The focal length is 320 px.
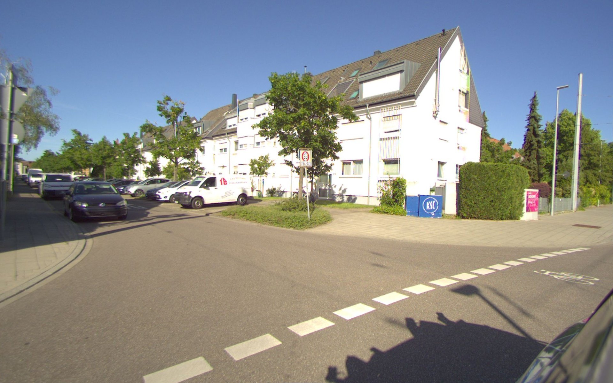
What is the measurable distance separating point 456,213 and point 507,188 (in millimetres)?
2517

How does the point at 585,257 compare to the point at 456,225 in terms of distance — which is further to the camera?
the point at 456,225

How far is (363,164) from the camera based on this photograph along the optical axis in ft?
76.3

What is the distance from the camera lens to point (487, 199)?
15121 millimetres

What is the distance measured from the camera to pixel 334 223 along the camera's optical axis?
12.4 meters

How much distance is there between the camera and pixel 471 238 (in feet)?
33.9

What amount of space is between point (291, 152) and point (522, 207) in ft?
39.6

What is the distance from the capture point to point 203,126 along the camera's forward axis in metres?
43.4

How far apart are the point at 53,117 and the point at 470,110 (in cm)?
3780

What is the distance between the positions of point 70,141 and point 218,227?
7428 centimetres

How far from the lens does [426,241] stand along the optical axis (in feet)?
31.5

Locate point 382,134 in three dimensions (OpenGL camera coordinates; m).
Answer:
(5.13, 3.72, -21.53)

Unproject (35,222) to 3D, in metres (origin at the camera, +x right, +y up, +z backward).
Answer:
(-8.42, -0.94, -9.74)

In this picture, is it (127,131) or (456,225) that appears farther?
(127,131)

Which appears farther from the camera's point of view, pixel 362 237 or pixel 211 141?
pixel 211 141

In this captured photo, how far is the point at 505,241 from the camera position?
9.90m

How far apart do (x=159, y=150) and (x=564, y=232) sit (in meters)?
27.0

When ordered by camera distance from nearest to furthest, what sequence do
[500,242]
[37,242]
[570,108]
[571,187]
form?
[37,242] → [500,242] → [571,187] → [570,108]

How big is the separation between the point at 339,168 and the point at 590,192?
31237mm

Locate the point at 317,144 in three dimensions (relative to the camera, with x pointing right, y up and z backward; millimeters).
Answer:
(505, 2045, -14467)

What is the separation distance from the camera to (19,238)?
297 inches

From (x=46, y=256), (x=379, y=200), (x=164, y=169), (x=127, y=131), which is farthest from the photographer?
(x=164, y=169)

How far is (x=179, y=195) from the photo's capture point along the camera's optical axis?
18.2 meters
